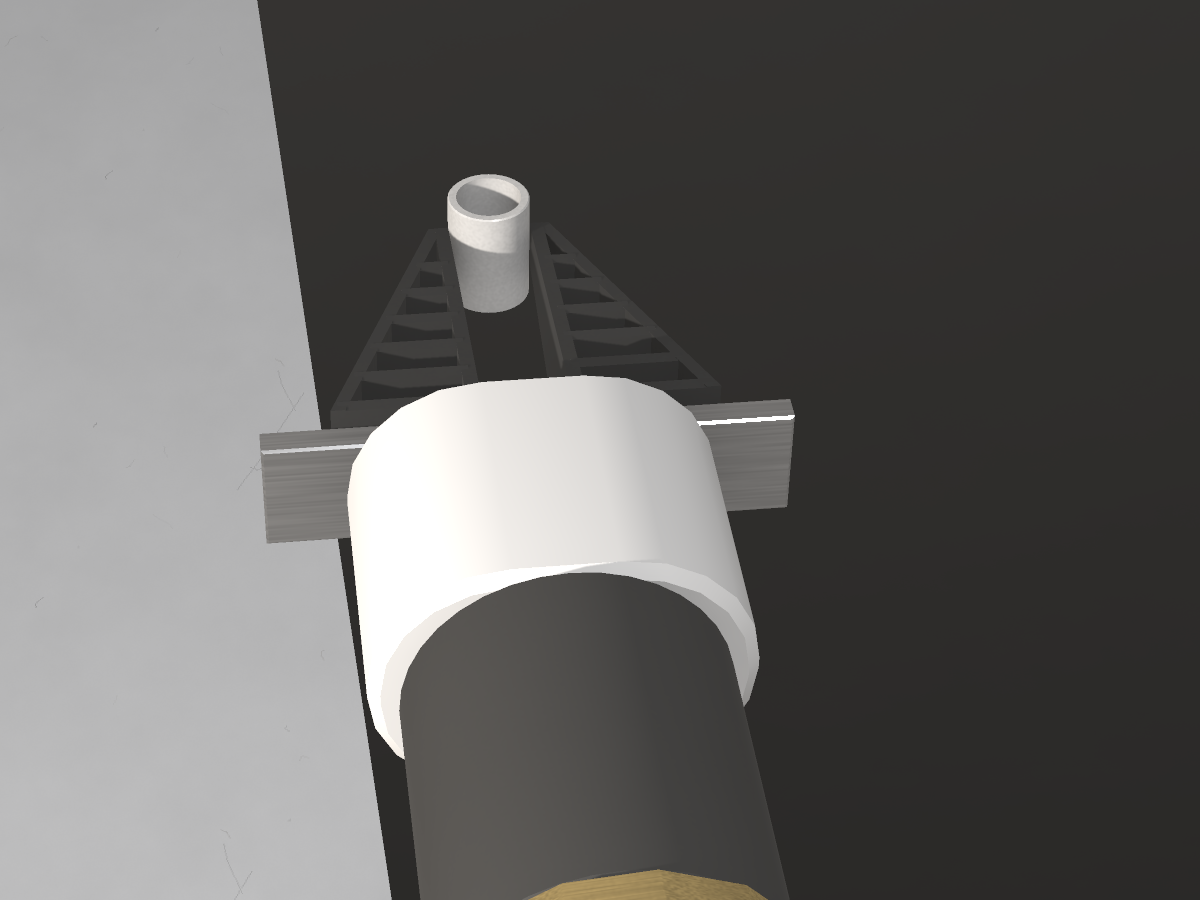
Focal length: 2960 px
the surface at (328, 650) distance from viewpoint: 59.3 in
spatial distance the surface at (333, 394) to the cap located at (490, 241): 16.7 in
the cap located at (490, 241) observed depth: 24.3 in
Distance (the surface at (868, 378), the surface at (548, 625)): 21.0 in
